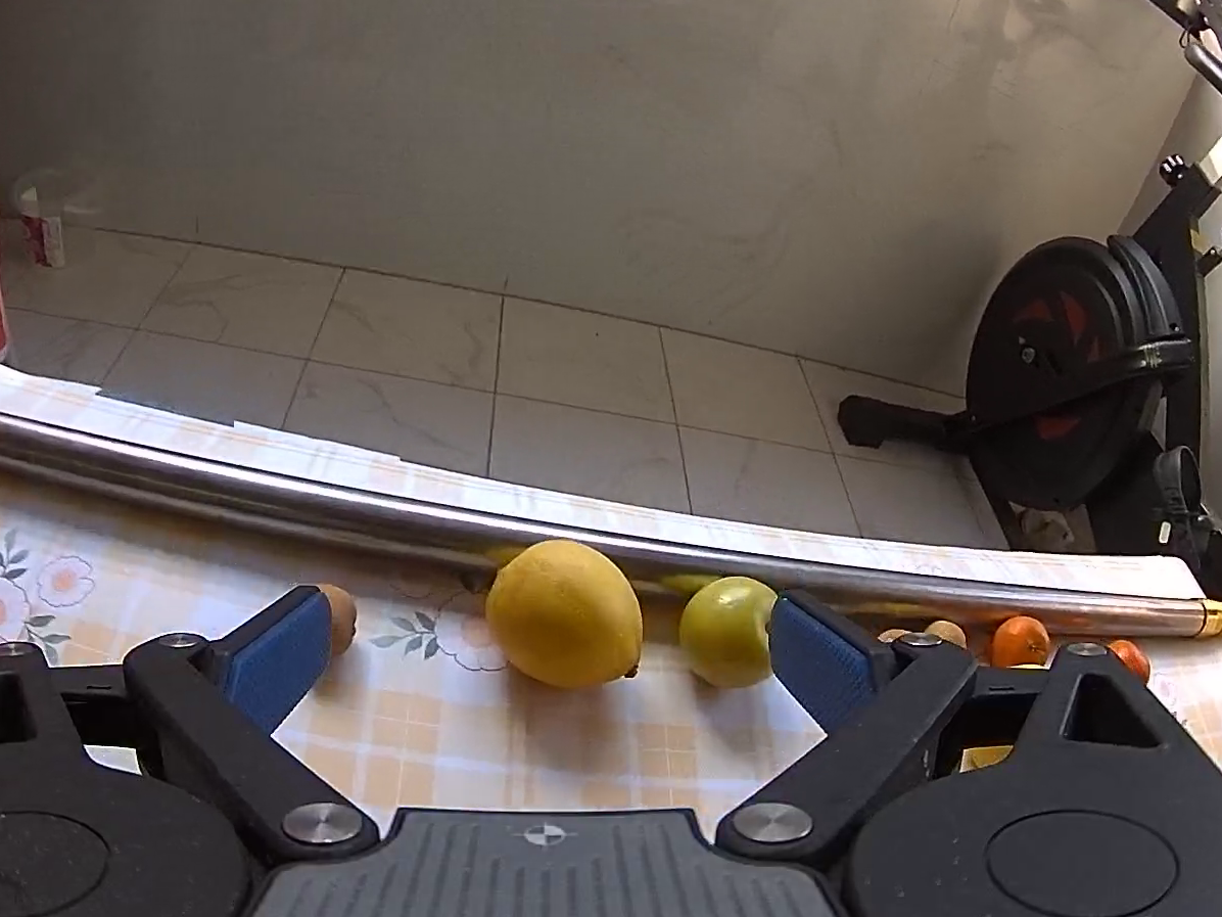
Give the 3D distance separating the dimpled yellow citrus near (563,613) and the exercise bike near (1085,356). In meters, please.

about 1.125 m

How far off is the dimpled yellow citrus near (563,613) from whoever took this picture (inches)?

about 10.6 in

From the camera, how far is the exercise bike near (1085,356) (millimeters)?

about 991 mm

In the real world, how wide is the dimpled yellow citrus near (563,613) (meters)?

about 0.053 m

